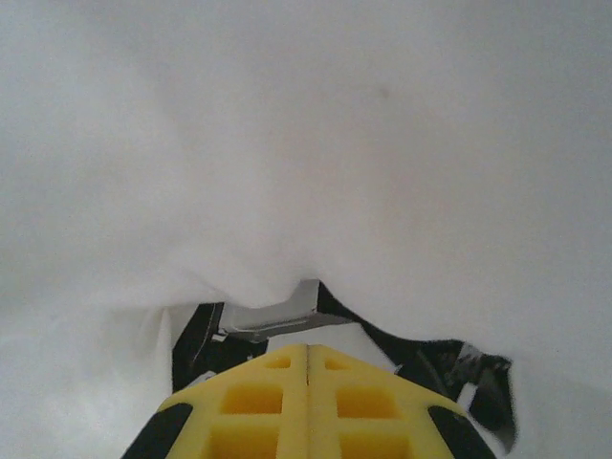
- the shirt near <306, 143> z distance from camera: 33.7 cm
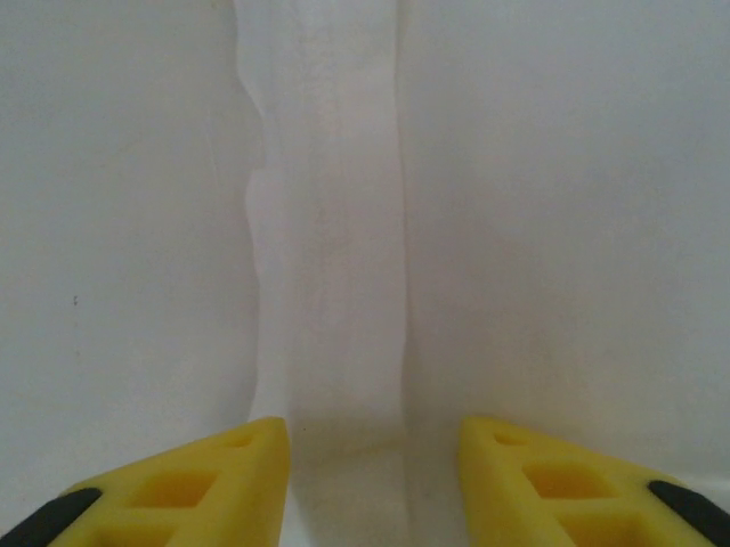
- pixel <603, 221> z distance from camera: 10.8 cm
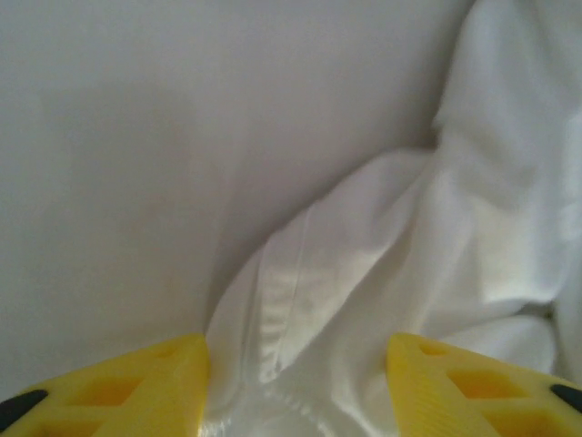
- the t-shirt near <301, 300> z distance from camera: 9.7 cm
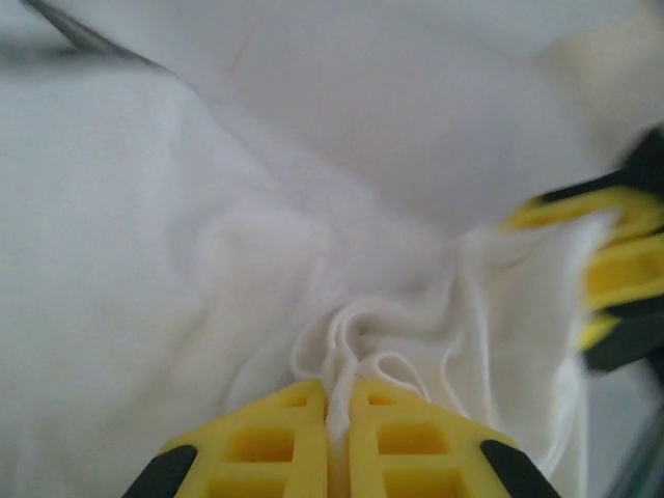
- pixel <173, 160> z distance from camera: 21.8 cm
